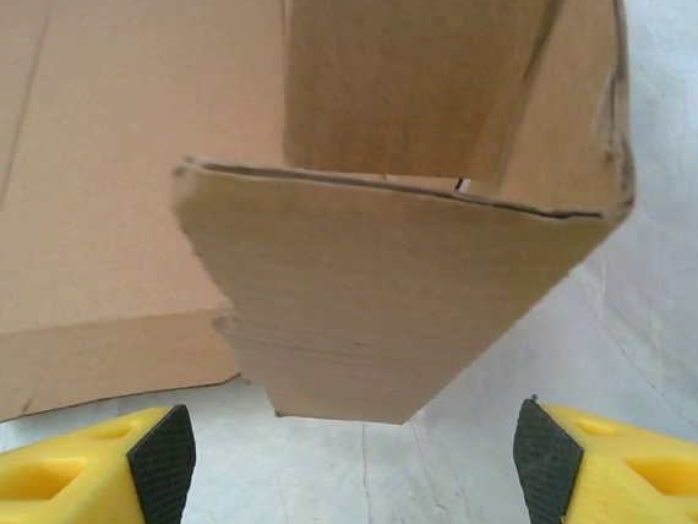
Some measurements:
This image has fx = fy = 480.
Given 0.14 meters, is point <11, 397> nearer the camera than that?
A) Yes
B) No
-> B) No
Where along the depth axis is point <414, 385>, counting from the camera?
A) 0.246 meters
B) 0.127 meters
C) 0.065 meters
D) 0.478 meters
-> B) 0.127 meters
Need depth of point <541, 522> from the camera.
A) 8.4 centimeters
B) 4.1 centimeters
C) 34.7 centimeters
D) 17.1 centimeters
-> A) 8.4 centimeters
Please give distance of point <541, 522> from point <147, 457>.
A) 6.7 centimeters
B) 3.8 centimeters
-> A) 6.7 centimeters
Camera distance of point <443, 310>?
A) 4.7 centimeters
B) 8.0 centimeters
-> B) 8.0 centimeters
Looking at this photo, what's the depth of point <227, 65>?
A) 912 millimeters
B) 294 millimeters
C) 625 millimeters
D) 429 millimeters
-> B) 294 millimeters
